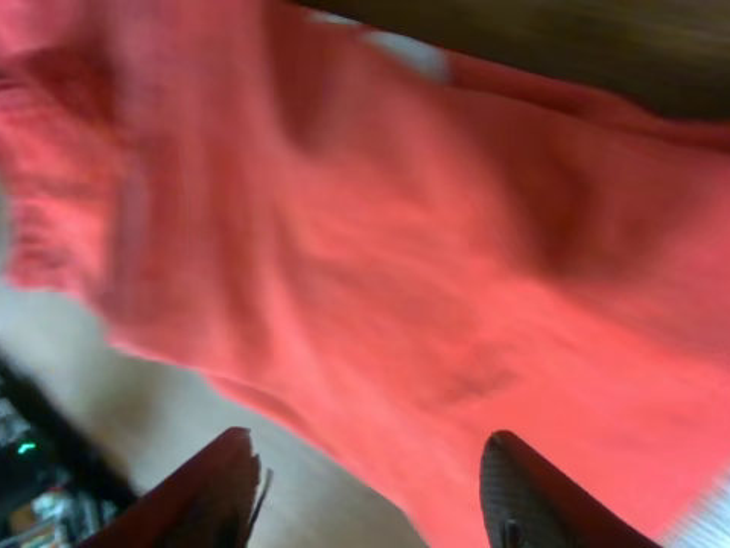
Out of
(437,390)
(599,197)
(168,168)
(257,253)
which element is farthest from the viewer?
(168,168)

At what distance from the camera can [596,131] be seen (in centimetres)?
11.5

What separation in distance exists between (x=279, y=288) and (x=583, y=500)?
14.1 cm

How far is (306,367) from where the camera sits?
0.196 metres

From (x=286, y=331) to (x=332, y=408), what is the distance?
37 millimetres

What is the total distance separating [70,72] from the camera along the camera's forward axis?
0.797ft

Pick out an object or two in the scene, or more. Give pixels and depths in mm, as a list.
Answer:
- red cloth (463,274): 136 mm

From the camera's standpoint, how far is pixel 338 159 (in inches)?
5.72

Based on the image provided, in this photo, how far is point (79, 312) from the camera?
1.257 ft

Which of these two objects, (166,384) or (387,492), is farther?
(166,384)

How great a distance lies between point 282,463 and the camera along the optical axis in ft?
0.913

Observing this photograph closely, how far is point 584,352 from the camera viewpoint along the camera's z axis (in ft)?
0.394

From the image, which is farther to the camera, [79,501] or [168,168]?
[79,501]

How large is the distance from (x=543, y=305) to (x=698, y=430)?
0.045 meters

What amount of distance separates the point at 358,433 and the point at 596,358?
0.108m

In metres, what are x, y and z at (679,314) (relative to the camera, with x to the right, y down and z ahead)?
(0.067, 0.009, 0.104)

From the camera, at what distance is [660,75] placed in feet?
0.387

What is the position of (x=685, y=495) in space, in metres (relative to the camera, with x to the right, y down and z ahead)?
(0.081, 0.056, 0.124)
